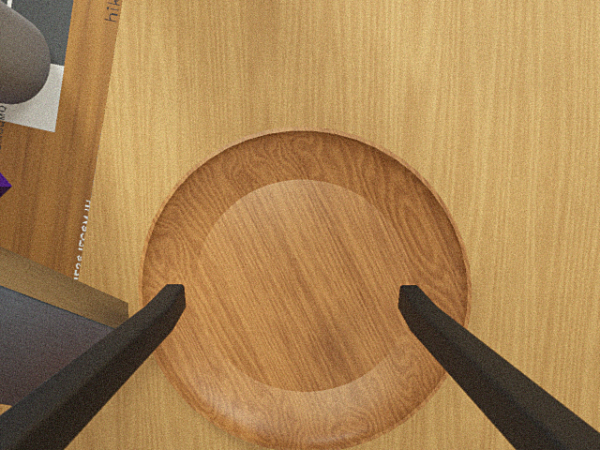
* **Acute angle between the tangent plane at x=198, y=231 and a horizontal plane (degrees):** 23°
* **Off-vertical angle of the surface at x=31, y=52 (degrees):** 6°
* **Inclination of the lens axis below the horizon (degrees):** 83°
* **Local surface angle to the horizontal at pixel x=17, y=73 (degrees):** 84°
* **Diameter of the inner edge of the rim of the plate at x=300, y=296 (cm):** 18 cm
